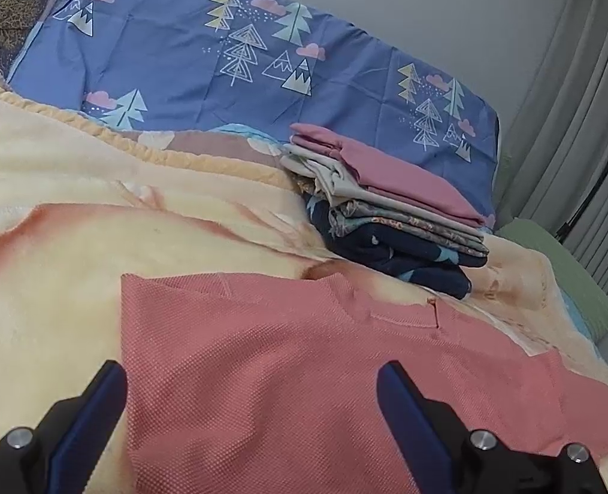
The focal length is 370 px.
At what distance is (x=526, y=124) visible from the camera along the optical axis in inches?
54.50

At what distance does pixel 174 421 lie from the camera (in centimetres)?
13.9

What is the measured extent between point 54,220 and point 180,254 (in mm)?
98

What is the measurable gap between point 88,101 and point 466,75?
1.324 m

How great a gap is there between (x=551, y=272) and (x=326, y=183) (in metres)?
0.710

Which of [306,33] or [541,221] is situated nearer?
[306,33]

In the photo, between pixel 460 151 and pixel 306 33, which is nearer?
pixel 306 33

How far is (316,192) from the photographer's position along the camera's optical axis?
18.59 inches

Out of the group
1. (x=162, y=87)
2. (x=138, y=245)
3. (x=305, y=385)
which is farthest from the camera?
(x=162, y=87)

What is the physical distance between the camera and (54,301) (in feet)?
0.544

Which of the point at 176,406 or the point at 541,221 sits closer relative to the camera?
the point at 176,406

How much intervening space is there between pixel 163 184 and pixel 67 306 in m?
0.317

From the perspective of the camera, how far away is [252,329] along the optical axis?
0.694 ft

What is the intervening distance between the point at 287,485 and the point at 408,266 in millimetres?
344

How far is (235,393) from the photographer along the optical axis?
0.171 meters

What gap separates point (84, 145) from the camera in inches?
17.46

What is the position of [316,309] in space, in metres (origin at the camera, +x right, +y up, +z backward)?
(0.010, -0.045, -0.265)

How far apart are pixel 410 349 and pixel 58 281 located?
0.834ft

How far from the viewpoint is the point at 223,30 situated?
83.1 cm

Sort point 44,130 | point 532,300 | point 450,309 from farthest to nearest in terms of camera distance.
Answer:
point 532,300 > point 44,130 > point 450,309

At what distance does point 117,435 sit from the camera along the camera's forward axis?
0.128 m

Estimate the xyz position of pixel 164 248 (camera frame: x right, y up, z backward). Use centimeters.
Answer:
(-10.1, -0.1, -25.4)

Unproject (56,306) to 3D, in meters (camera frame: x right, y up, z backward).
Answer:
(-0.132, -0.031, -0.164)
